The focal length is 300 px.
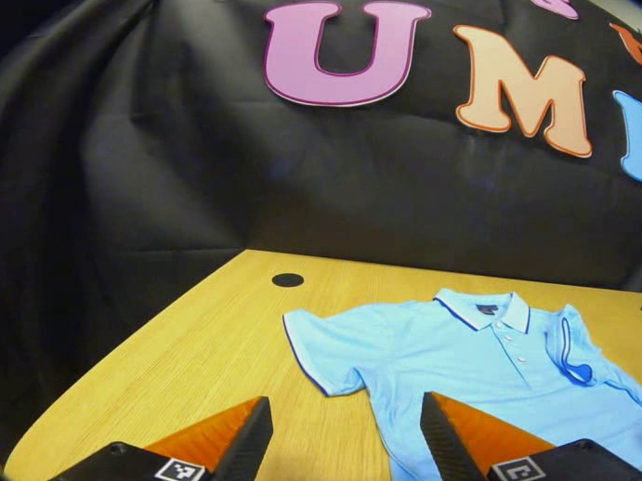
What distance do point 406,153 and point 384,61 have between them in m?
0.21

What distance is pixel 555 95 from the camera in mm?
390

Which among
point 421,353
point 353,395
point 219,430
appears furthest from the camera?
point 421,353

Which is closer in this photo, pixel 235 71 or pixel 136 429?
pixel 136 429

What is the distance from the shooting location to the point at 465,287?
47.6 cm

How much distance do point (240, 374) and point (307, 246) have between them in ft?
1.13

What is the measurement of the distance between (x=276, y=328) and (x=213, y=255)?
0.990 feet

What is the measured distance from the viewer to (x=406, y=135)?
1.555ft

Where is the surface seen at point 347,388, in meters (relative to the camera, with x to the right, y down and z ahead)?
(0.021, 0.145, 0.228)

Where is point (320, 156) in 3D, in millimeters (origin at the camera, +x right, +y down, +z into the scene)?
(-4, -168, 504)

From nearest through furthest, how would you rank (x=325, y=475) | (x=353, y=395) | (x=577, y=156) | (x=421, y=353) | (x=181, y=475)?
(x=181, y=475) < (x=325, y=475) < (x=353, y=395) < (x=421, y=353) < (x=577, y=156)

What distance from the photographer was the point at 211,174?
528 millimetres

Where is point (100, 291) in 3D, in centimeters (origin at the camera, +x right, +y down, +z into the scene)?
(-54.0, 11.4, 56.7)

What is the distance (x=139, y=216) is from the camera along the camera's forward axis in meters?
0.54

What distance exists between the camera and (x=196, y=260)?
22.27 inches

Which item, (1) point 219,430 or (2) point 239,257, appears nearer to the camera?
(1) point 219,430

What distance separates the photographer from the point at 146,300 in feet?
1.90

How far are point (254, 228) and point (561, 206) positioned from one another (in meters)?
0.62

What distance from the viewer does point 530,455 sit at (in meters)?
0.05

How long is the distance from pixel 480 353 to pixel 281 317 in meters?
0.25

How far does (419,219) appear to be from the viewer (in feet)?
1.68

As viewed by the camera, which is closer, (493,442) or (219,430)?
(493,442)

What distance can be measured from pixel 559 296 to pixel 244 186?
65.1 centimetres
